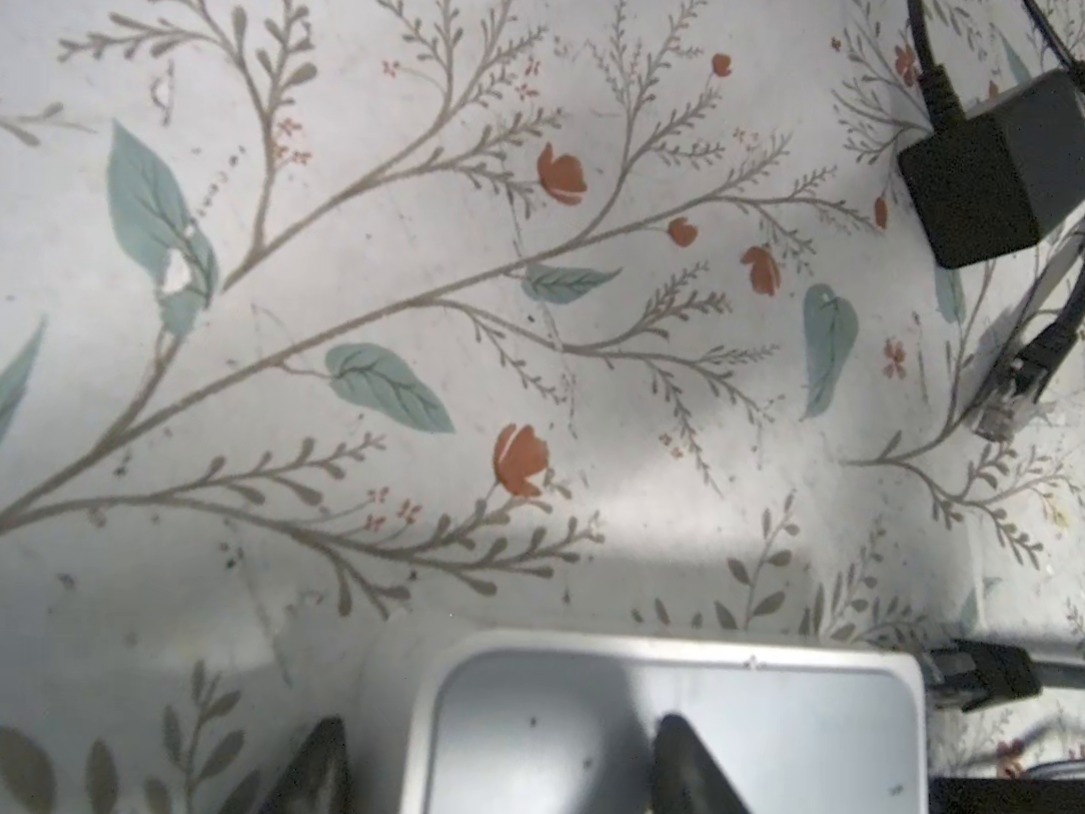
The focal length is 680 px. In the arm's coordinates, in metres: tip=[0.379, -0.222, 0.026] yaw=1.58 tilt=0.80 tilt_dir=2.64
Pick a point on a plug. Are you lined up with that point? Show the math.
Plug: at (982, 676)
Spot straight below the gripper: (493, 762)
Offset right in the picture ~ 0.125 m
Offset up in the picture ~ -0.002 m
Picture right, in the arm's axes = (cos(yaw), sin(yaw)) = (cos(1.58), sin(1.58)) = (-0.009, 1.000)
Picture up, in the arm's axes = (-sin(yaw), cos(yaw)) = (-1.000, -0.009)
Move = offset right * picture right + offset up * picture up = 0.125 * (-0.009, 1.000) + (-0.002) * (-1.000, -0.009) = (0.001, 0.125) m
New position = tip + move = (0.379, -0.222) + (0.001, 0.125) = (0.380, -0.097) m
Length of the move = sqrt(0.001**2 + 0.125**2) = 0.125 m
Lined up (within 0.02 m)? 0.125 >= 0.02, so no
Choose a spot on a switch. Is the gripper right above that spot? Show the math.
Switch: at (785, 811)
Spot straight below the gripper: (493, 762)
Offset right in the picture ~ 0.048 m
Offset up in the picture ~ -0.012 m
Picture right, in the arm's axes = (cos(yaw), sin(yaw)) = (cos(1.58), sin(1.58)) = (-0.009, 1.000)
Picture up, in the arm's axes = (-sin(yaw), cos(yaw)) = (-1.000, -0.009)
Move = offset right * picture right + offset up * picture up = 0.048 * (-0.009, 1.000) + (-0.012) * (-1.000, -0.009) = (0.012, 0.048) m
New position = tip + move = (0.379, -0.222) + (0.012, 0.048) = (0.391, -0.174) m
Length of the move = sqrt(0.012**2 + 0.048**2) = 0.049 m
Lined up (within 0.02 m)? 0.049 >= 0.02, so no
